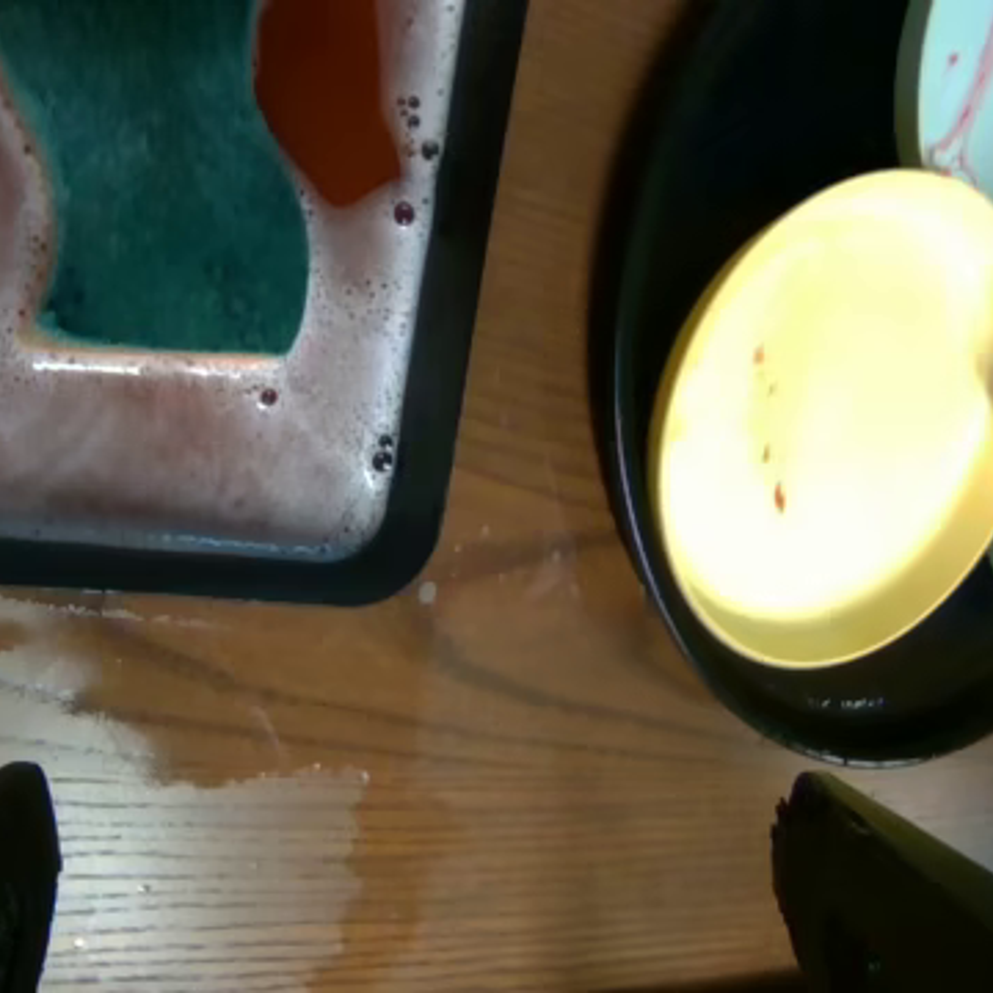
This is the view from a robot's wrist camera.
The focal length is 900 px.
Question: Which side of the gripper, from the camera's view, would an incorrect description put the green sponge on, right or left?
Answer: Right

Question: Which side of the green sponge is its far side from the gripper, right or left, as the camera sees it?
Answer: Left

